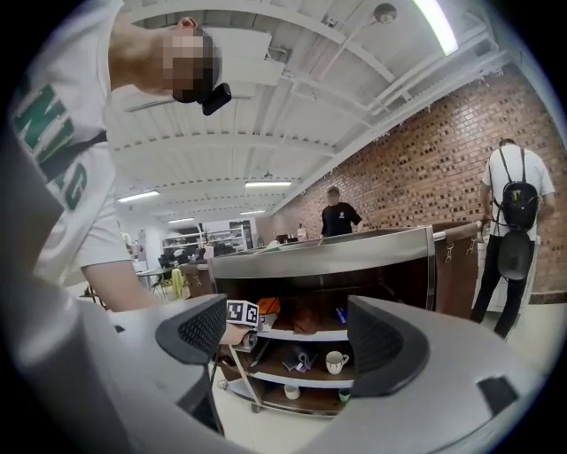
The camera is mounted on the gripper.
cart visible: true
